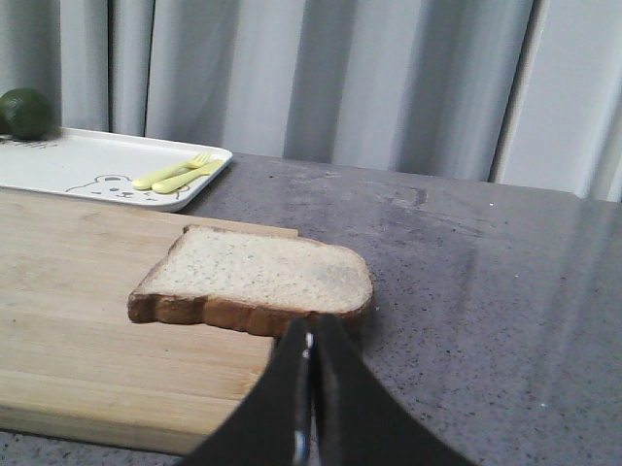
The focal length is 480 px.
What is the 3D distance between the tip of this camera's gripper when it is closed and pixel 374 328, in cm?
21.1

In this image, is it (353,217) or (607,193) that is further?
(607,193)

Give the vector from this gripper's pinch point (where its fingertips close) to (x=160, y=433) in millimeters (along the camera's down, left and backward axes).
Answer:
(58, 65, -87)

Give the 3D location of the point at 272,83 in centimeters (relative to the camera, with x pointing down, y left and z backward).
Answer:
(-21.4, 5.5, -74.5)

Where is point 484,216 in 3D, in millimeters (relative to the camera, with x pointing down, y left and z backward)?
(-7, -215, -585)

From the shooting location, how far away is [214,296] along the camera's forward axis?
0.892 feet

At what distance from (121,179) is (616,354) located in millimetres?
497

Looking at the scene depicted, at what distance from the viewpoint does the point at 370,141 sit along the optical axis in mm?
759

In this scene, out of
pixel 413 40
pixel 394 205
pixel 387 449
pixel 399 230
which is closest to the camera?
pixel 387 449

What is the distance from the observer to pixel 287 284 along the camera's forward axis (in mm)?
297

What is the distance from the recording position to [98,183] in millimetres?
526

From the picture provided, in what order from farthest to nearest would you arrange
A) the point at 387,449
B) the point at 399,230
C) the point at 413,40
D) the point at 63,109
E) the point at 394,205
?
1. the point at 63,109
2. the point at 413,40
3. the point at 394,205
4. the point at 399,230
5. the point at 387,449

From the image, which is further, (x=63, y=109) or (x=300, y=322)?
(x=63, y=109)

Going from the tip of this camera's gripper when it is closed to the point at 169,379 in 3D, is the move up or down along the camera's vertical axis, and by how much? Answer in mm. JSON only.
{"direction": "down", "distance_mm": 43}

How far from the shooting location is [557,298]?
0.392 metres

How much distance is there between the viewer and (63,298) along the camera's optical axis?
0.283m

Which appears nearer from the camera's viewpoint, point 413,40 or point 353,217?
point 353,217

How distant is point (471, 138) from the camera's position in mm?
745

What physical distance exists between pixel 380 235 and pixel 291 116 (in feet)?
1.109

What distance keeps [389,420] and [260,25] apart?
73.7cm

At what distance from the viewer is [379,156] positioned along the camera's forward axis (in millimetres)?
765

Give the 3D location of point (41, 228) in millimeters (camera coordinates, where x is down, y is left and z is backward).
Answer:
(5, 203, -367)

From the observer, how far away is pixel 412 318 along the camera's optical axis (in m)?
0.336

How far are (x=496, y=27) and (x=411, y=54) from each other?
0.123m

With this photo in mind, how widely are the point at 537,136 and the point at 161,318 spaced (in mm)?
640

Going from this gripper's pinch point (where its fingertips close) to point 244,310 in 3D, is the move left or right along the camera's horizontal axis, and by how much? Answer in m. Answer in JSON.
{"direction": "left", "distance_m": 0.039}

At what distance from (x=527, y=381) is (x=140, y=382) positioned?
0.709 ft
